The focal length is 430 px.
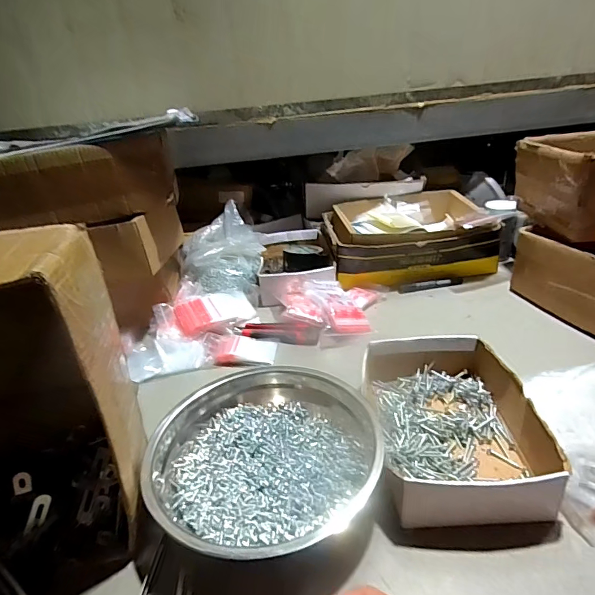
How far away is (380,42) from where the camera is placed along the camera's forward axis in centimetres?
82.4

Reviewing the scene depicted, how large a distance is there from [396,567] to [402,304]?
1.626ft

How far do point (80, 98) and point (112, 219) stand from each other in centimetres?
31.6

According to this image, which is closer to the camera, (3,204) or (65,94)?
(3,204)

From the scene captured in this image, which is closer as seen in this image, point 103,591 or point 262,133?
point 103,591

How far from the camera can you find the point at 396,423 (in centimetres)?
52.3

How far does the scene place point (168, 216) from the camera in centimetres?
76.1

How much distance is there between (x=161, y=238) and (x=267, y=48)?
0.42 metres

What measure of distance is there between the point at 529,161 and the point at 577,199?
141 mm

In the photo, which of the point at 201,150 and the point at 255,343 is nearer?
the point at 255,343

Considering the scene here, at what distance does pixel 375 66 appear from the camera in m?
0.84

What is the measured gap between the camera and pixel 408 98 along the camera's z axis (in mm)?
884

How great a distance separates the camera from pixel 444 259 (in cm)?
84.3

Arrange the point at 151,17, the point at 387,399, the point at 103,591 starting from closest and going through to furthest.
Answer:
1. the point at 103,591
2. the point at 387,399
3. the point at 151,17

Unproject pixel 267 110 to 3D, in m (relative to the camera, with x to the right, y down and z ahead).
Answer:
(-0.061, -0.384, 0.872)

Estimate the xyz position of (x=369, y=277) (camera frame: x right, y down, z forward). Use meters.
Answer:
(0.145, -0.040, 0.857)

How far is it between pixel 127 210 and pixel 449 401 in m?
0.58

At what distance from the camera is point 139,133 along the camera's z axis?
656 mm

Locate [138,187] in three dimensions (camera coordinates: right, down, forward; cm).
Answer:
(-25.9, -17.9, 69.4)

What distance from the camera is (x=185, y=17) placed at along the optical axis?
0.79 metres

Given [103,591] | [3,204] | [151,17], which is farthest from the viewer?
[151,17]

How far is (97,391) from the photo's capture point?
13.83 inches

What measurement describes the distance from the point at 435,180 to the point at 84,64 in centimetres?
88.0
